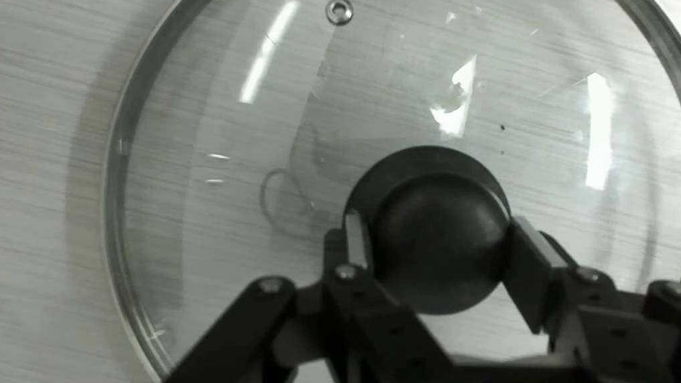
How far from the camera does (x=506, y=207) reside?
0.550ft

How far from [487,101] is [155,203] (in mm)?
158

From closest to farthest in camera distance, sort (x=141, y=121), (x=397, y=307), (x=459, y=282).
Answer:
(x=397, y=307), (x=459, y=282), (x=141, y=121)

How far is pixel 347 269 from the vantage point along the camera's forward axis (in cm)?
12.7

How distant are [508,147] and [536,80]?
1.28 inches

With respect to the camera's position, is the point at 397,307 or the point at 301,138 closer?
the point at 397,307

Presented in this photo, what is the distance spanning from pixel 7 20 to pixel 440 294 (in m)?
0.21

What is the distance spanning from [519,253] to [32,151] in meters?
0.21

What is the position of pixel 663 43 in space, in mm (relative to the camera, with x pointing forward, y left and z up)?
(215, -143, 66)

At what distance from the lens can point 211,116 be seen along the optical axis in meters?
0.22

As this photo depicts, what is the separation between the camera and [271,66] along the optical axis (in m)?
0.22

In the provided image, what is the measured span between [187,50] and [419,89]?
0.10 m

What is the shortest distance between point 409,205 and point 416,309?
3.5 centimetres

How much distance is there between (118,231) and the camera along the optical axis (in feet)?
0.73

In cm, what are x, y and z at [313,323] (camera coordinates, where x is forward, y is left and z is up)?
(11.6, 0.6, -3.1)

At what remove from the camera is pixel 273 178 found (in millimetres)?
223

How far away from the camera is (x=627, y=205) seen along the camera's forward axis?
0.23m

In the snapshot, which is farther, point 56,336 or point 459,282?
point 56,336

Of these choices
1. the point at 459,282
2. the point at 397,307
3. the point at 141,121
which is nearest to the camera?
the point at 397,307

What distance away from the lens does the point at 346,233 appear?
15.5 centimetres

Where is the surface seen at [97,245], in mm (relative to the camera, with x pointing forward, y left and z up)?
(227, 112, -25)

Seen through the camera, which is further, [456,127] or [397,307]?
[456,127]

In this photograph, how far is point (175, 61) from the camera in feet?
0.70
